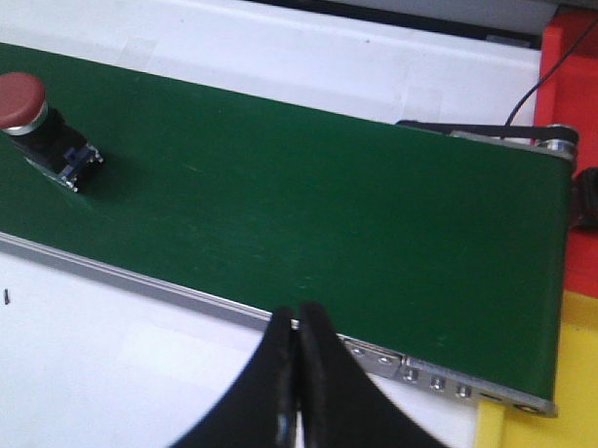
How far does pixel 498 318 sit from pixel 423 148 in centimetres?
11.6

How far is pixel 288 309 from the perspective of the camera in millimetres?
112

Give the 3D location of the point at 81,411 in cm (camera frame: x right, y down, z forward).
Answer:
(-14.8, 12.8, 33.2)

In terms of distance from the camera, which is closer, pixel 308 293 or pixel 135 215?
pixel 308 293

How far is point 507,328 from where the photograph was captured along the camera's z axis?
266 mm

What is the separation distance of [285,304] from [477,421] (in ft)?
0.431

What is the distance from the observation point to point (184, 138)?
0.333 meters

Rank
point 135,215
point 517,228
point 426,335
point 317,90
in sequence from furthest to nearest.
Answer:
point 317,90 → point 135,215 → point 517,228 → point 426,335

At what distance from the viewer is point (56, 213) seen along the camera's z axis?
316 millimetres

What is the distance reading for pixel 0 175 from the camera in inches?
13.08

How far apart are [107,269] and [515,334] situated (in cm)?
24.5

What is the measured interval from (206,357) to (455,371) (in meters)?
0.170

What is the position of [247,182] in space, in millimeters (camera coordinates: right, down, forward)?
(-34, -27, 315)

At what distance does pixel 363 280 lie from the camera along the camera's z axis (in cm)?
28.3

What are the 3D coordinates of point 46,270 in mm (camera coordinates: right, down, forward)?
(-198, 36, 378)

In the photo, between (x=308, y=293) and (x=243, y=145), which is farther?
(x=243, y=145)

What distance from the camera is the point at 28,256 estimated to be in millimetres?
384

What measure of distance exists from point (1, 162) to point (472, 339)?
1.081 ft

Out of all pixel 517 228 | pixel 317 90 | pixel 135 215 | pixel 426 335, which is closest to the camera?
pixel 426 335

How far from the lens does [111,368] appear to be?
342mm

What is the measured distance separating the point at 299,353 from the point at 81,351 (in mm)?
309

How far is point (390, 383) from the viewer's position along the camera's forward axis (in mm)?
328

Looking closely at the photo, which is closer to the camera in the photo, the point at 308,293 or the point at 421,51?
the point at 308,293
